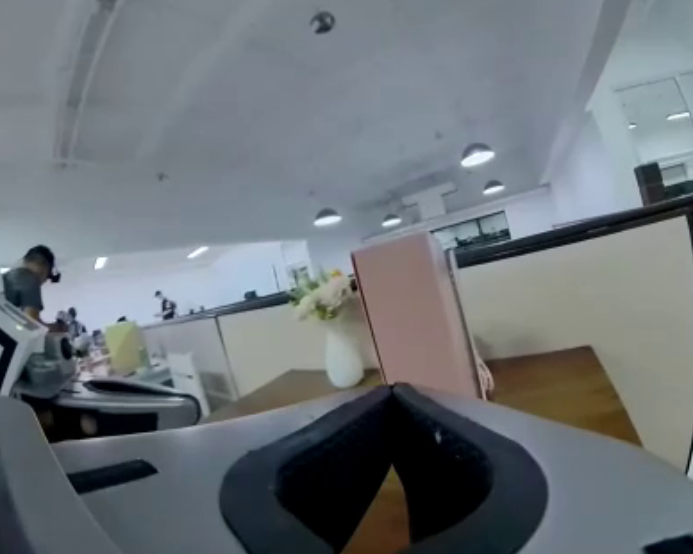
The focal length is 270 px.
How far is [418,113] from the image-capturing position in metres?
3.576

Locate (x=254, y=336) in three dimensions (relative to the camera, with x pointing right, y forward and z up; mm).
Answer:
(-406, 1177, -263)

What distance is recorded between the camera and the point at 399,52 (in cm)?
244.7

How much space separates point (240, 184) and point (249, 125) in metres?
1.301

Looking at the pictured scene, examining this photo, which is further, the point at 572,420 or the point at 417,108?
the point at 417,108

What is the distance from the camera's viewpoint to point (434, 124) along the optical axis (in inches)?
151.56

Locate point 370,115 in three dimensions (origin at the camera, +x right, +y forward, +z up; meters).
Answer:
(0.296, 3.567, 2.383)

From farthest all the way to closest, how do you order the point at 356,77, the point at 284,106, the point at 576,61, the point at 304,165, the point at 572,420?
1. the point at 304,165
2. the point at 284,106
3. the point at 356,77
4. the point at 576,61
5. the point at 572,420

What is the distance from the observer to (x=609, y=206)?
2.200 m

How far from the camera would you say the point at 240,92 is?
9.304 feet

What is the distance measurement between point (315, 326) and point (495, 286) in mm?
597

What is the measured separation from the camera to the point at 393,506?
309mm

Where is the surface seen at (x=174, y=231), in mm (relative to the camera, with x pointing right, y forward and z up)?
(-3129, 4543, 766)

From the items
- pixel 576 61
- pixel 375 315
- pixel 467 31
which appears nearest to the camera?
pixel 375 315

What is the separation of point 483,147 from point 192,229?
510.8 centimetres

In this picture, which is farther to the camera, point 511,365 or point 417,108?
point 417,108

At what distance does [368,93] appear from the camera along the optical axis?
3.128 meters

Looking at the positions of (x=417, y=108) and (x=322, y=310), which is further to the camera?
(x=417, y=108)

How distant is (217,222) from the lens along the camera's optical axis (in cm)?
493.2

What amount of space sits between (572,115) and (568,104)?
276mm

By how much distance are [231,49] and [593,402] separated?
141.09 inches

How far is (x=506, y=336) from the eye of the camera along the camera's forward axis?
1.966ft

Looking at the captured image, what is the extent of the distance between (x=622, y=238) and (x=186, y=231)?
561.9 cm
